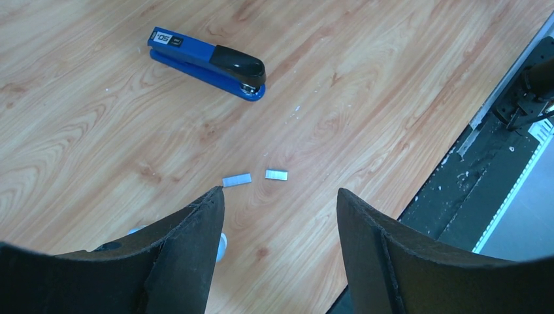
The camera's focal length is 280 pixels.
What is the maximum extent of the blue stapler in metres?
0.146 metres
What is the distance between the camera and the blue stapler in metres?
0.326 metres
